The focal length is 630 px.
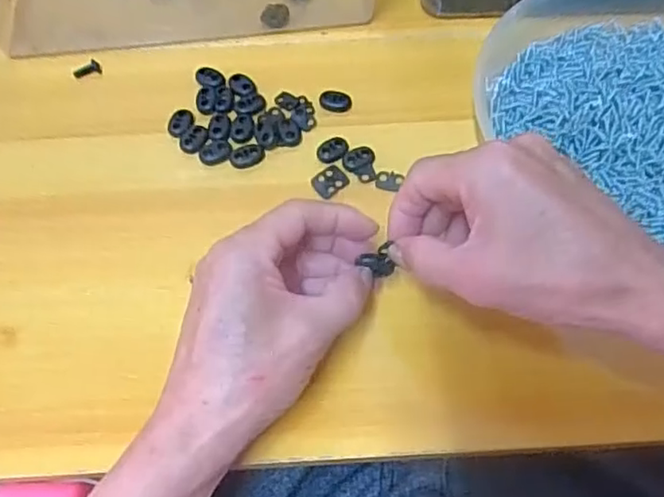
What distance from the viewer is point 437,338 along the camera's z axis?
0.345 meters

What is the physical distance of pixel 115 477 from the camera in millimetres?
263

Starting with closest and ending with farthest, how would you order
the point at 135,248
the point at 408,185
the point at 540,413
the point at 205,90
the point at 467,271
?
1. the point at 467,271
2. the point at 408,185
3. the point at 540,413
4. the point at 135,248
5. the point at 205,90

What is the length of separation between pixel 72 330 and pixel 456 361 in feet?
0.711

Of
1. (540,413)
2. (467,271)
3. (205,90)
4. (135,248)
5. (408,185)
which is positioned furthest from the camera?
(205,90)

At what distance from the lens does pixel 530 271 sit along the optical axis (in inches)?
10.31

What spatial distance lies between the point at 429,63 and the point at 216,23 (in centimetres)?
16.5

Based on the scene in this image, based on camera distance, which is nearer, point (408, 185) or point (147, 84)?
point (408, 185)

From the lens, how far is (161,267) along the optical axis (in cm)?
37.9

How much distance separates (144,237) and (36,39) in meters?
0.194

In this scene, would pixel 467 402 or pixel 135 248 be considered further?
pixel 135 248

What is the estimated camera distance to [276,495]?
1.106 ft

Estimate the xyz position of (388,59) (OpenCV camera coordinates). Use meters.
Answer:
(0.041, -0.135, 0.448)

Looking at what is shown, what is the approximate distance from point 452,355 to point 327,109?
7.56 inches

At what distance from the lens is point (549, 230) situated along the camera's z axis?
25.8cm

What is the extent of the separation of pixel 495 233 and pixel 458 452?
12.5 centimetres

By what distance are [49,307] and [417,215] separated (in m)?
0.217

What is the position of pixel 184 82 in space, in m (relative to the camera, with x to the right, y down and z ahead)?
(-0.102, -0.115, 0.437)

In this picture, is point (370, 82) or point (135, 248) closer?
point (135, 248)

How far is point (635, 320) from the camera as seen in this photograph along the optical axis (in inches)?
9.94

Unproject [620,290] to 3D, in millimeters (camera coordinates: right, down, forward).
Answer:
(117, 17, 252)

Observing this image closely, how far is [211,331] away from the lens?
27.7 cm

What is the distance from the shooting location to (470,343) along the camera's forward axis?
1.127 feet
